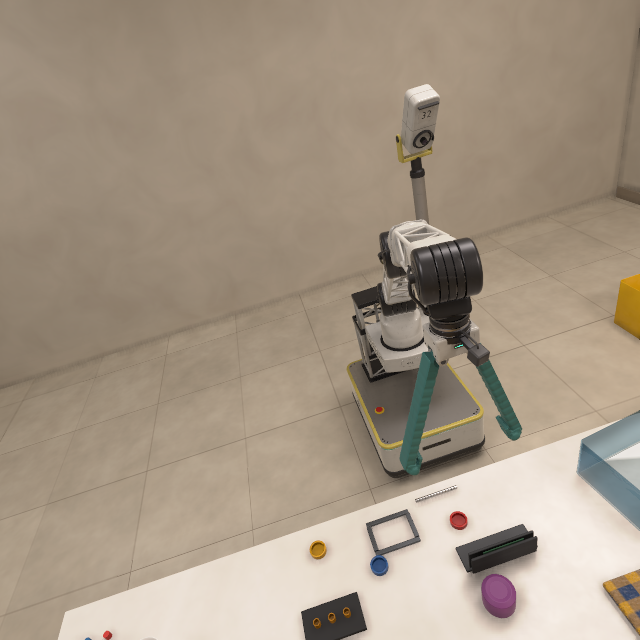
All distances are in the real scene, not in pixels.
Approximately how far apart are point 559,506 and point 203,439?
6.761 feet

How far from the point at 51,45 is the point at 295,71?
1.51 meters

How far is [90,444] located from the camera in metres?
2.85

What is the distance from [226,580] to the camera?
113.0 centimetres

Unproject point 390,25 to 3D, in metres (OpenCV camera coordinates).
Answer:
(0.484, -2.023, 2.958)

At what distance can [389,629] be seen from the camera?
3.132 ft

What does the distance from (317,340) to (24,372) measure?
2576 millimetres

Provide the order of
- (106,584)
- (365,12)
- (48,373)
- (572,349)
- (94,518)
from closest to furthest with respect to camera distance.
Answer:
(106,584) → (94,518) → (572,349) → (365,12) → (48,373)

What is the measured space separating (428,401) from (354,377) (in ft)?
5.28

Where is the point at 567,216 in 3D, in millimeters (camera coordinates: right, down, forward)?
(2232, -933, 3883)

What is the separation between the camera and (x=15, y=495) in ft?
8.63

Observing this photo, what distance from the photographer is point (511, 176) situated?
371.3 centimetres

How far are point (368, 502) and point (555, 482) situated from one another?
107.8 cm

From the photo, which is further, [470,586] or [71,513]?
[71,513]

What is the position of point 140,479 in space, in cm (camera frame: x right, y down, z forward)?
(-104.2, 92.6, 249.9)

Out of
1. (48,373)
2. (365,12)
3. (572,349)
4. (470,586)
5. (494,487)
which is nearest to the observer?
(470,586)

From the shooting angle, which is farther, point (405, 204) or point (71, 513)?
point (405, 204)

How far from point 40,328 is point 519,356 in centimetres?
361.5

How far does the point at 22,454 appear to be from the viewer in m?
2.94

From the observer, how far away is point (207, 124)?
3031mm

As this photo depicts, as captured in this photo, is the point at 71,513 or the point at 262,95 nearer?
the point at 71,513

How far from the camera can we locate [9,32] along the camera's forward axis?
8.429 ft

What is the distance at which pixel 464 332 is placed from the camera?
26.39 inches
